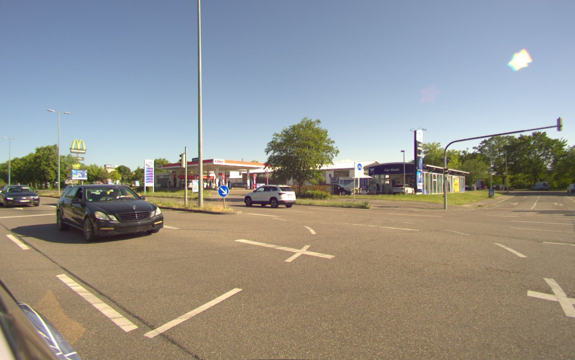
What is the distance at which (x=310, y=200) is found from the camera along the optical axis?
66.4 ft

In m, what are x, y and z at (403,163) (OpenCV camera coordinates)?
(15.87, -2.03, 39.48)

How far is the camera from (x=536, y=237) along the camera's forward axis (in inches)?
338

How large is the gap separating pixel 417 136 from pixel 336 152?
33.6ft

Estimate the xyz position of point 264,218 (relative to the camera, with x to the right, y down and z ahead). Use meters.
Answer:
(-0.79, 1.67, 13.03)

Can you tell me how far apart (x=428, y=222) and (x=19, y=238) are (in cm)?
1424

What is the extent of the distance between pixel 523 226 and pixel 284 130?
24.7 meters

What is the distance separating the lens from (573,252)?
6207mm

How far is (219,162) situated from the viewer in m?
58.6

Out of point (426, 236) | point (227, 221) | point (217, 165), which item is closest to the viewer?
point (426, 236)

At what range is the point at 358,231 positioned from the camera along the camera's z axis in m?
9.23

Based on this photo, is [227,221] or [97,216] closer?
[97,216]

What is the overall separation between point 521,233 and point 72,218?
44.1 ft

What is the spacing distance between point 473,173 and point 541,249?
83646 mm

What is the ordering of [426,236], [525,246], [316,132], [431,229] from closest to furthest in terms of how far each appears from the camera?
[525,246] → [426,236] → [431,229] → [316,132]

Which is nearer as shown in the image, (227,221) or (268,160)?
(227,221)

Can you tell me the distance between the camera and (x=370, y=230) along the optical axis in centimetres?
953

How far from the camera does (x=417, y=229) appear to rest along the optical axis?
1007cm

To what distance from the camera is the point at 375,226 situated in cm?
1059

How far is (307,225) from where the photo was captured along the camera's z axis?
1038cm

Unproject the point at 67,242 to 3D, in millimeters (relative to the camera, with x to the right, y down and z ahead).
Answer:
(-5577, 1599, 7730)

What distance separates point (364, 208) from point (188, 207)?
13.4 metres
